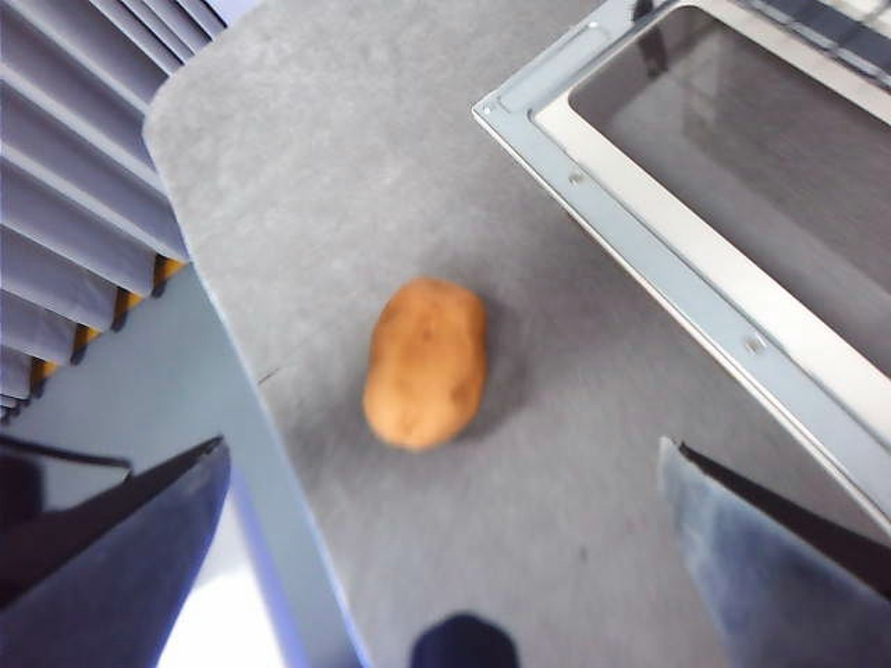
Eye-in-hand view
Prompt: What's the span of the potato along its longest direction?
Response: I'd guess 0.088 meters.

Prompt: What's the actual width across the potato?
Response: My estimate is 0.059 meters.

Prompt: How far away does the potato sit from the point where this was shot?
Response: Estimated at 0.302 meters.

